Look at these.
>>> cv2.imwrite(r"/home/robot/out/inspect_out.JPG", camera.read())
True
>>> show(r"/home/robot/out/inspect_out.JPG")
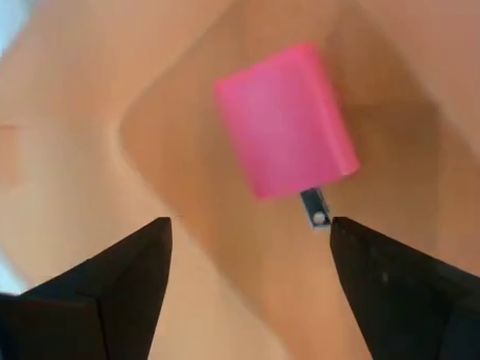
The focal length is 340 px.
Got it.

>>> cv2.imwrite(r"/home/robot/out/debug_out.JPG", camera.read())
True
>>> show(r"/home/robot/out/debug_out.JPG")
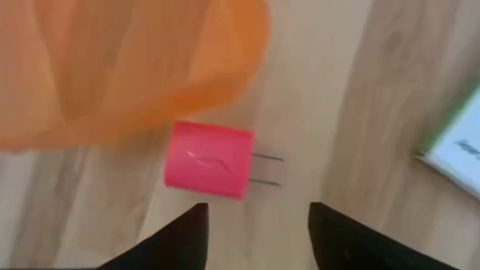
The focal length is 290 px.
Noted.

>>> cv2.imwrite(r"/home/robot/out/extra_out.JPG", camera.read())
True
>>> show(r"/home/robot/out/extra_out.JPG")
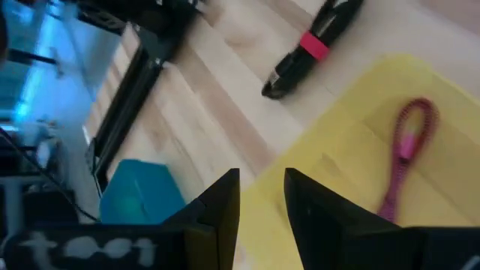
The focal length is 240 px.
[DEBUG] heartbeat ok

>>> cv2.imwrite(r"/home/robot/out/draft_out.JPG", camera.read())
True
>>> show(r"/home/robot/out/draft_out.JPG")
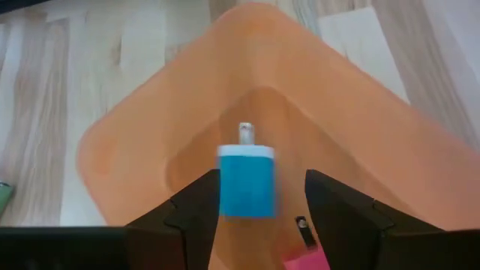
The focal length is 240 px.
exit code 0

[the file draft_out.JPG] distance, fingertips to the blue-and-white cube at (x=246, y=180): 0.029 m
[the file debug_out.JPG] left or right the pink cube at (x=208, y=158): left
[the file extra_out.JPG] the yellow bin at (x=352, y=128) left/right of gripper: right
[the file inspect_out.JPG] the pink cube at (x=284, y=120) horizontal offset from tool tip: 0.008 m right
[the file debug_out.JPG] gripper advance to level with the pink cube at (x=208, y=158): 0.029 m
